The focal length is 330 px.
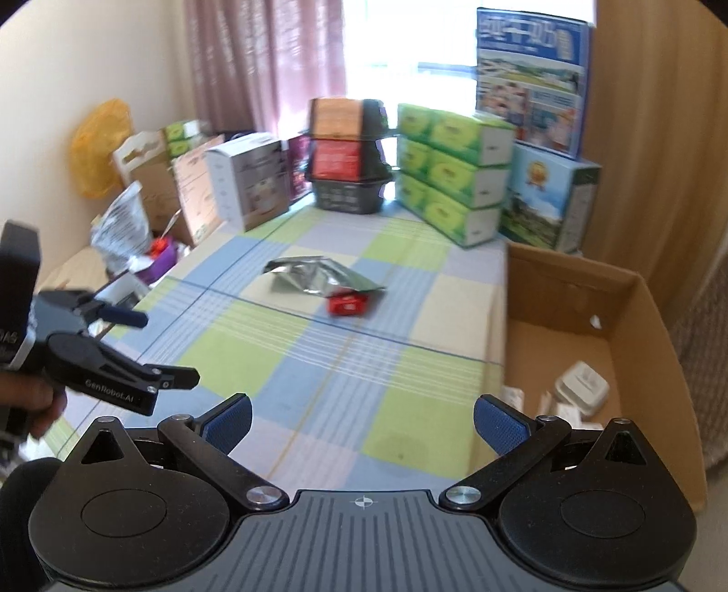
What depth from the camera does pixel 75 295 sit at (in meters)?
0.219

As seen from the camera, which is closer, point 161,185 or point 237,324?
point 237,324

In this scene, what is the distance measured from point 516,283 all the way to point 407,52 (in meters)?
1.499

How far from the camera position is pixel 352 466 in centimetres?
33.0

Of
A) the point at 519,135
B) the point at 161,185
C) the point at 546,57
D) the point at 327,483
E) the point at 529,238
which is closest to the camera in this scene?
the point at 327,483

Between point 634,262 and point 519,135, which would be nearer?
point 519,135

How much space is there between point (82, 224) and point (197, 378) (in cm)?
171.3

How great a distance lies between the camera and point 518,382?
39.7 centimetres

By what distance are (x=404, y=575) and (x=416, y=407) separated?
35.6cm

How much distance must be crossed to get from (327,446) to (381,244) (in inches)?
16.23

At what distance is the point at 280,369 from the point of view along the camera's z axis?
16.99 inches

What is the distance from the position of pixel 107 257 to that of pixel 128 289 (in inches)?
9.89

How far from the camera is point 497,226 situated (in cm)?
63.3

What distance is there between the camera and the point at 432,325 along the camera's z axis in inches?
19.03

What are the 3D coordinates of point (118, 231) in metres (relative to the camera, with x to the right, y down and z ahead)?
(-0.925, -0.319, 1.027)

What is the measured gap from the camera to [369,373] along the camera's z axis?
1.395 feet

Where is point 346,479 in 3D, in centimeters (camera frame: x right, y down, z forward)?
(-1.6, 16.6, 31.8)

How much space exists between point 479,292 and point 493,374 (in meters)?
0.254

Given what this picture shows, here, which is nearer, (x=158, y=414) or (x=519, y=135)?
(x=158, y=414)

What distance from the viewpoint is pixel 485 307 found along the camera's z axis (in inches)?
19.90

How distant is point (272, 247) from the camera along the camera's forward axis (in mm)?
652

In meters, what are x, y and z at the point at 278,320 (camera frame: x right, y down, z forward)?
(-0.125, 0.008, 0.500)

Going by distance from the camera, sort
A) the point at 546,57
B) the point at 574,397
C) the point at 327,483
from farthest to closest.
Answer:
the point at 546,57, the point at 574,397, the point at 327,483
